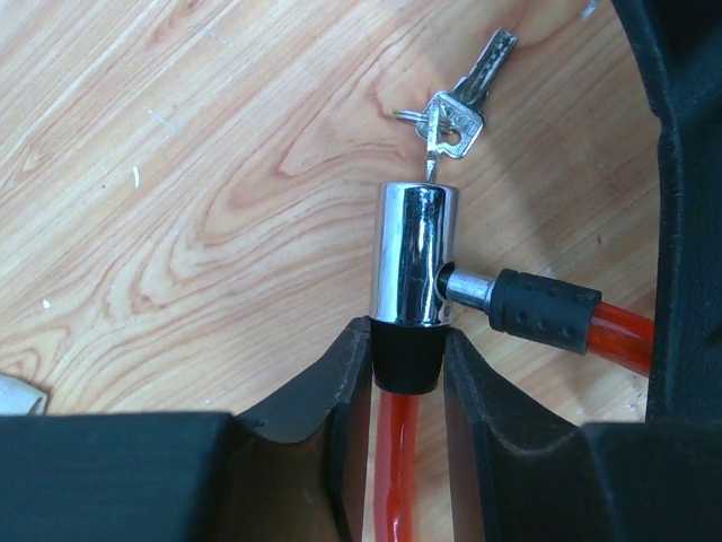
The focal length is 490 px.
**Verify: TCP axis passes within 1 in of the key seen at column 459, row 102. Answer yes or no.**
no

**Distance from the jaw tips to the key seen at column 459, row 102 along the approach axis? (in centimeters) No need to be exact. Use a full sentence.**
The axial distance from the jaws to the key seen at column 459, row 102 is 6 cm.

